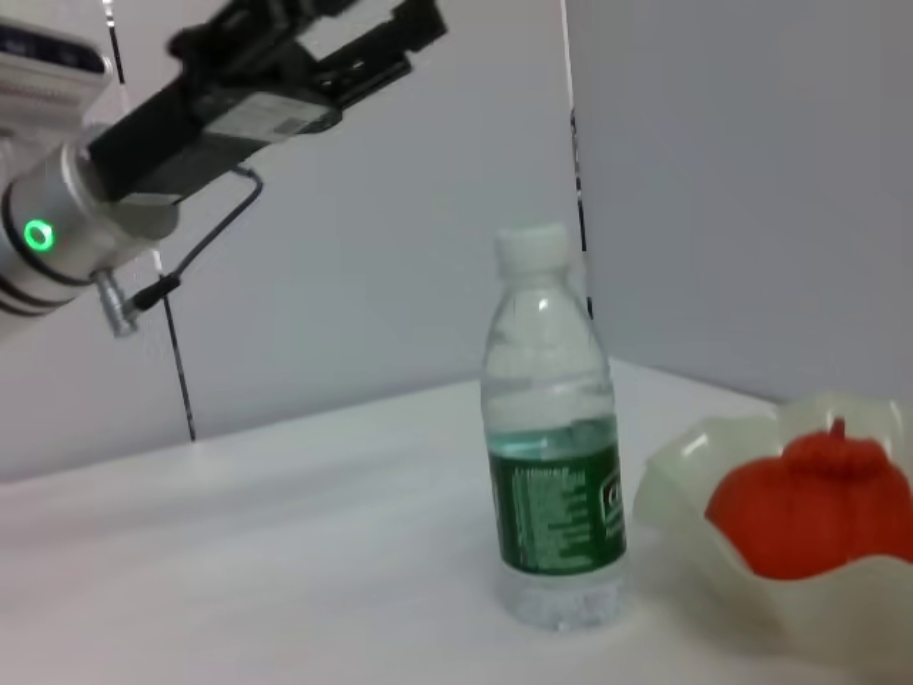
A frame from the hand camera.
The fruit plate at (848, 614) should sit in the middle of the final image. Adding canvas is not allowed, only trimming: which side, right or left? Left
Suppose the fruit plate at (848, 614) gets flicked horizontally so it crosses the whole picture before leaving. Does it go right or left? Left
